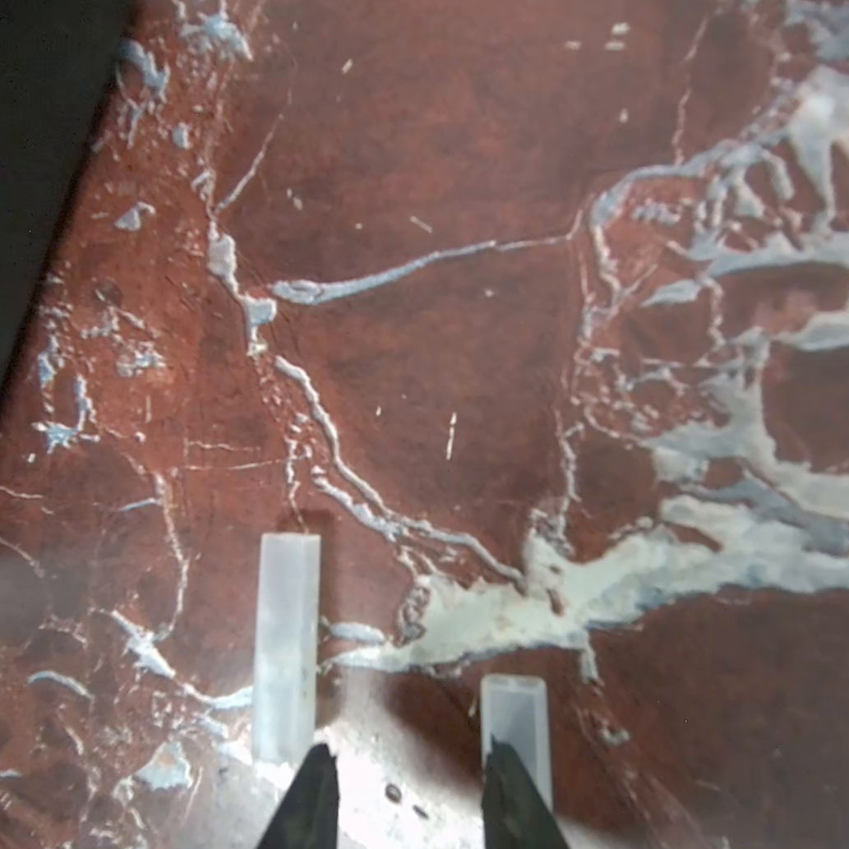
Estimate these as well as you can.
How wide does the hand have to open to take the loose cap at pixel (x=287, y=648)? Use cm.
1.2
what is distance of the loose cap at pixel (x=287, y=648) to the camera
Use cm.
10.8
